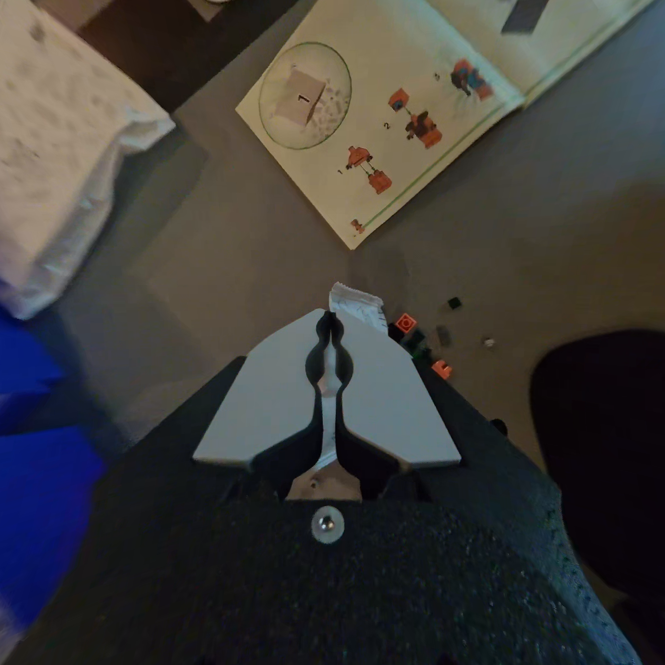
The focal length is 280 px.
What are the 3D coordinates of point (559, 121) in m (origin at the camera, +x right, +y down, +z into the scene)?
(0.192, -0.179, 0.236)

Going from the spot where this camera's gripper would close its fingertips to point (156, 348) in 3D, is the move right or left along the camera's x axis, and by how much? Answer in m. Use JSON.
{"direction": "left", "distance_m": 0.158}

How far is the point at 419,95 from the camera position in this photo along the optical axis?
0.733 feet

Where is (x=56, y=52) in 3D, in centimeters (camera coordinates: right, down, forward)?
(-23.9, -24.2, 24.2)

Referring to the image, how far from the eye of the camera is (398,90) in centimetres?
22.6

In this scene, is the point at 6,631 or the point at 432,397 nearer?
the point at 432,397

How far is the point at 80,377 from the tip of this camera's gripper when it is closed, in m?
0.259

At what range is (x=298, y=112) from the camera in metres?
0.245

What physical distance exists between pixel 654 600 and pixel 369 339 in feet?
0.976

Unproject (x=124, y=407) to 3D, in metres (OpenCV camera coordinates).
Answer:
(-0.187, 0.067, 0.251)

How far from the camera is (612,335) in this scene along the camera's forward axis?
8.54 inches

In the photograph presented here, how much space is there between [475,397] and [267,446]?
212 millimetres

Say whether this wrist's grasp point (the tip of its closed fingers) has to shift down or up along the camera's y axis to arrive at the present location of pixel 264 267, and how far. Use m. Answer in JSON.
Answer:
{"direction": "up", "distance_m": 0.049}

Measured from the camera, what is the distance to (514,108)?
0.219 meters

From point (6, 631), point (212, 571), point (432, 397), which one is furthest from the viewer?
point (6, 631)

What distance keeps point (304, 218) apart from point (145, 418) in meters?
0.228

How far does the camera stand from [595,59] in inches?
9.29

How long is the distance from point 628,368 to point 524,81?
0.247 m

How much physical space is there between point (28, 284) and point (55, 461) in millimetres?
147

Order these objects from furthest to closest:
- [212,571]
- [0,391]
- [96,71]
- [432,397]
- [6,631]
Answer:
[96,71] → [0,391] → [6,631] → [432,397] → [212,571]

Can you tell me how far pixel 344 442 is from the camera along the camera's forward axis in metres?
0.071

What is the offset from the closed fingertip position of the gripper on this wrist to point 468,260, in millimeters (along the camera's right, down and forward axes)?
(116, -52, 92)

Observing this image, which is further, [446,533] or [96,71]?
[96,71]

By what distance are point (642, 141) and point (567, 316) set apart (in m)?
0.157

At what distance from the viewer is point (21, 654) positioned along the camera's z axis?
0.039m

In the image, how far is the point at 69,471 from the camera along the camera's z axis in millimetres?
215

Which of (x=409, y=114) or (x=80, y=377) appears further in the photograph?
(x=80, y=377)
